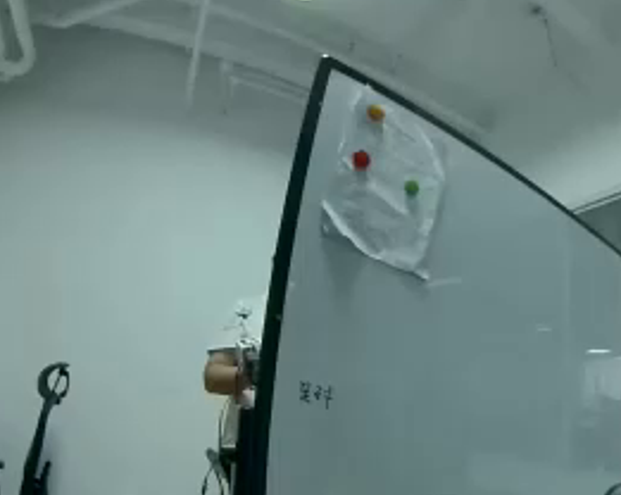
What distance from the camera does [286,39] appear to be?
2.749 metres

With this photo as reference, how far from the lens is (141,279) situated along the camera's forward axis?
224.8 cm

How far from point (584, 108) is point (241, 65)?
260.3 cm

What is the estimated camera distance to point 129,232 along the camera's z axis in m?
2.311

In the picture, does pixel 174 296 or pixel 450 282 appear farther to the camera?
pixel 174 296

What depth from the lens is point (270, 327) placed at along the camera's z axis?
461 millimetres

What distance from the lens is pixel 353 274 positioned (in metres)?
0.528

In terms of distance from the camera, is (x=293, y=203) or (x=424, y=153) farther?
(x=424, y=153)

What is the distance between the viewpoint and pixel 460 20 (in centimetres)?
247.9

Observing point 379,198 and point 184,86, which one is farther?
point 184,86

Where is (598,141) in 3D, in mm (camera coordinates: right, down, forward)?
(1873, -842, 1939)

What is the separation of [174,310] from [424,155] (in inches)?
78.06

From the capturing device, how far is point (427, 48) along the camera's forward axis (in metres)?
2.782

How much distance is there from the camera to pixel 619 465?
69.1 cm

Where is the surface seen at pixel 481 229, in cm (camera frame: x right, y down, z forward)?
(33.9, -4.7, 67.4)

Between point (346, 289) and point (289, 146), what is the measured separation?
8.499ft

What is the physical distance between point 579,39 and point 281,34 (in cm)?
222.8

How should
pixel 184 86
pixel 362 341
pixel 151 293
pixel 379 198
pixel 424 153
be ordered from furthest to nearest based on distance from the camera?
pixel 184 86 > pixel 151 293 > pixel 424 153 > pixel 379 198 > pixel 362 341

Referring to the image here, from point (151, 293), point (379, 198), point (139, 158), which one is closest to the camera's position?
point (379, 198)

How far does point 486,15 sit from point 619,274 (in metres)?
2.365

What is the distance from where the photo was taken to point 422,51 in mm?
2809

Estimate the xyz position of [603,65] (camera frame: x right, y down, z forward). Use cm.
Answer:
(202.4, -152.3, 204.1)

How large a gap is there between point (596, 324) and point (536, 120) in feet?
7.928
